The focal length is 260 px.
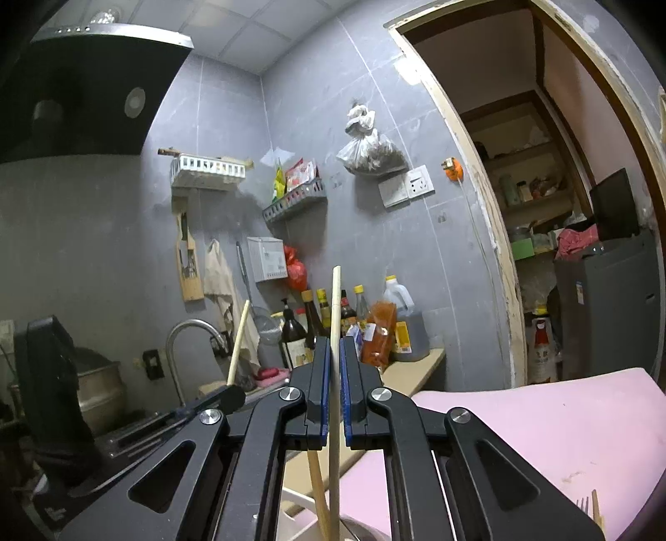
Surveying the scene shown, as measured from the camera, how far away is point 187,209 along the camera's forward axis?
2.434 ft

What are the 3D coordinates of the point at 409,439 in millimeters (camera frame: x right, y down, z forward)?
(23, 47, 61)

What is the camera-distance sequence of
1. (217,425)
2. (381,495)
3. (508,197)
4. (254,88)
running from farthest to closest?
(508,197)
(254,88)
(381,495)
(217,425)

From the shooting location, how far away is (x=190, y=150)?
2.534 ft

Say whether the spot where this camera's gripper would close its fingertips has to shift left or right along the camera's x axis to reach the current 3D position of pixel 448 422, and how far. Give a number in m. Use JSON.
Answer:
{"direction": "right", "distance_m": 0.036}

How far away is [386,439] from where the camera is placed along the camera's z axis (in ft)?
0.224

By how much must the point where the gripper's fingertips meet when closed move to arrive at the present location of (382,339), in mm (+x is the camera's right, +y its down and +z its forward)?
(142, 133, 555)

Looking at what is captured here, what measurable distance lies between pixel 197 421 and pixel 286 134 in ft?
3.978

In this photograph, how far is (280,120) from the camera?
1.054 m

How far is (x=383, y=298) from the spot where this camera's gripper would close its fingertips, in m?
0.652

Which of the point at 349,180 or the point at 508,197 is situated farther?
the point at 508,197

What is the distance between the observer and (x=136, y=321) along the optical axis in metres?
0.554

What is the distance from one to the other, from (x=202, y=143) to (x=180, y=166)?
0.911 feet

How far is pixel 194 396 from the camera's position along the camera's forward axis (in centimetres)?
62.8

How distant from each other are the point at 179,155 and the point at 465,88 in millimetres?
2082

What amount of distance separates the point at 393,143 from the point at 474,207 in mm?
330

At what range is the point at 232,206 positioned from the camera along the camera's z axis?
88.5cm

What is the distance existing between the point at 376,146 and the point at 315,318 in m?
0.553

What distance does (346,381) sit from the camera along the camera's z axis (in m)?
0.093

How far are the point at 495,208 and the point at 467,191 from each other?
9.5 cm

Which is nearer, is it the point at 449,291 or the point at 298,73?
the point at 449,291

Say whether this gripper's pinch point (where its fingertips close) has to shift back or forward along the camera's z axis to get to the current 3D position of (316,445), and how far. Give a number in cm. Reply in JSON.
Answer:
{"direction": "back", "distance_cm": 6.0}

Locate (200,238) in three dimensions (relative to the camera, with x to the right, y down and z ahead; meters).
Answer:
(-0.432, -0.131, 0.764)

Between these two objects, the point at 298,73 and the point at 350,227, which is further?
the point at 298,73

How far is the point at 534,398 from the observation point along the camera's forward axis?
0.892 ft

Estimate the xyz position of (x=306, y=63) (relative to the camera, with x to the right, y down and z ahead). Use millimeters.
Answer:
(-115, -1042, 917)

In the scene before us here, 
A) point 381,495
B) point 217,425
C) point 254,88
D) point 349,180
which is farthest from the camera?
point 254,88
